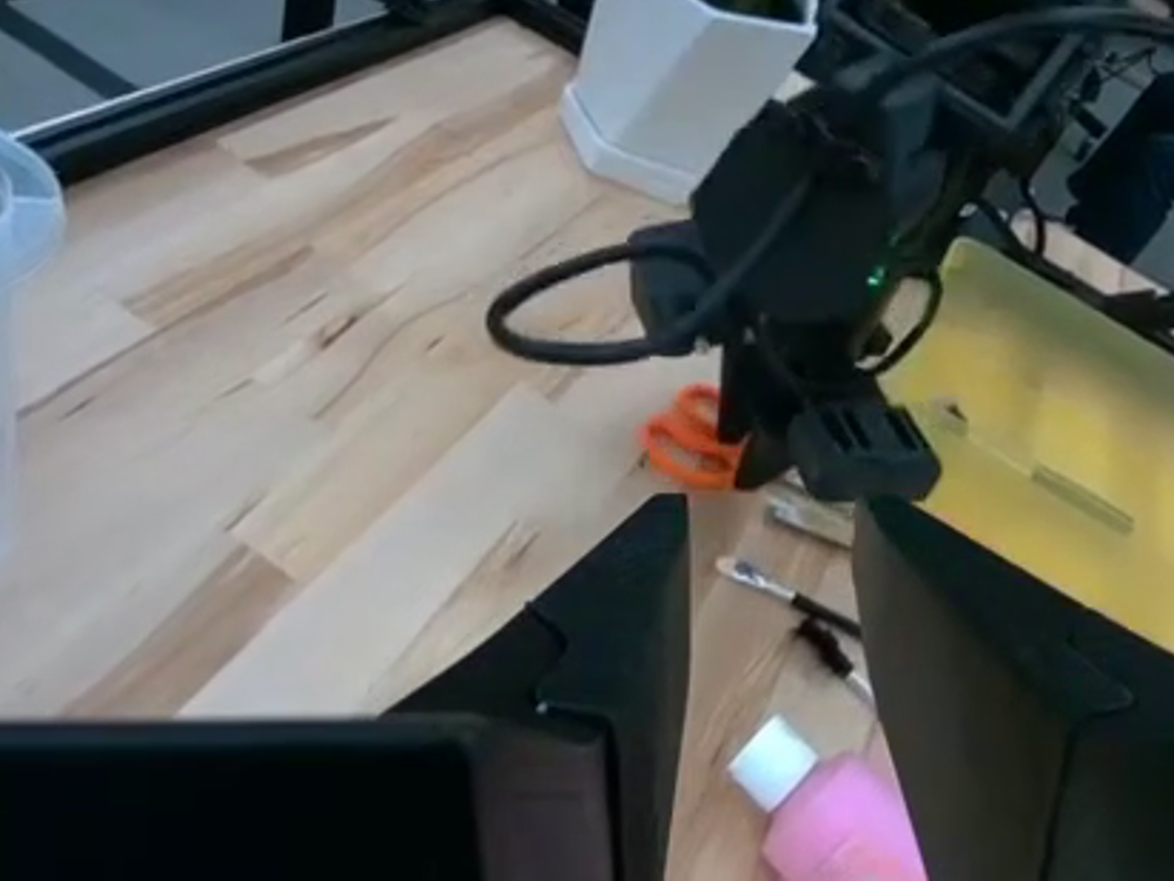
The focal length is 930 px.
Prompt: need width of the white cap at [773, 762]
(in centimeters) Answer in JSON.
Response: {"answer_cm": 2.6}

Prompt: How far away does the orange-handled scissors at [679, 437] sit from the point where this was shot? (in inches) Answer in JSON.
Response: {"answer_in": 18.1}

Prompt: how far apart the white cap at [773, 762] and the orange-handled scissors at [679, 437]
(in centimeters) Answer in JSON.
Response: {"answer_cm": 17.2}

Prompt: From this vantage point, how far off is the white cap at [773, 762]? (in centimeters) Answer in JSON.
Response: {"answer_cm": 33.1}

